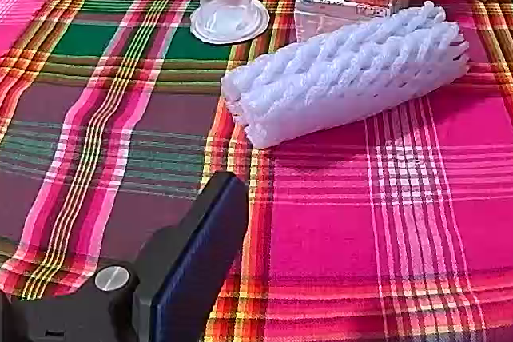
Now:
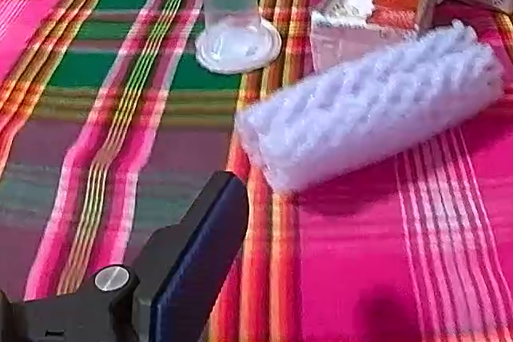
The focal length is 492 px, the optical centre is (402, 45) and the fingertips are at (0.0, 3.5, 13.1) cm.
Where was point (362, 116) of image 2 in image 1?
[334, 80]
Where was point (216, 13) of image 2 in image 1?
out of view
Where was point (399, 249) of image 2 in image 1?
[363, 203]
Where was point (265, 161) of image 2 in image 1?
[247, 118]
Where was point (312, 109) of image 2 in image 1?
[290, 73]
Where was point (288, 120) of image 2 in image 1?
[268, 81]
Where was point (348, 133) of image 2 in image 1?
[321, 95]
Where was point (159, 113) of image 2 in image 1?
[154, 78]
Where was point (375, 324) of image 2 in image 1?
[337, 268]
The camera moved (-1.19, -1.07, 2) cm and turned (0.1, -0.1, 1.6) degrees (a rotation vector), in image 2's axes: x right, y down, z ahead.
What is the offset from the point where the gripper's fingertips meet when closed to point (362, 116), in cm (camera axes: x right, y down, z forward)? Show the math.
Same point in image 1: (334, 80)
Lens distortion: small
With the camera's turn undone = (334, 80) rotated by (-0.1, 0.1, -1.6) degrees = (336, 83)
Parallax in y = 83 − 116 = -33 px
Pixels from centre = 83 − 45 = 38 px
Depth = (focal length × move down − pixels from centre × move ahead) ÷ parallax = (492 × (-1.07) − 38 × 2) ÷ (-33) = (-526.44 − 76) ÷ (-33) = -602.44 ÷ (-33) = 18.3 cm
Right of the camera = (x − centre x) × depth ÷ focal length = (362 − 402) × 18.3 ÷ 492 = -1.5 cm
Down from the camera = (y − centre y) × depth ÷ focal length = (116 − 45) × 18.3 ÷ 492 = 2.6 cm
From the fingertips = (right, down, depth) − fingertips = (-1.5, 2.6, 18.3) − (0.0, 3.5, 13.1) = (-1.5, -0.9, 5.2) cm
Between the fingers? no
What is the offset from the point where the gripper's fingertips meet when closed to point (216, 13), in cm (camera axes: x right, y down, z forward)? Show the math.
Same point in image 1: out of view, so can't triangulate
Depth by eye ≈ 22.8 cm
Right of the camera ≈ -9.1 cm
Down from the camera ≈ -1.6 cm
From the fingertips = (right, down, depth) − fingertips = (-9.1, -1.6, 22.8) − (0.0, 3.5, 13.1) = (-9.1, -5.1, 9.7) cm
Between the fingers? no
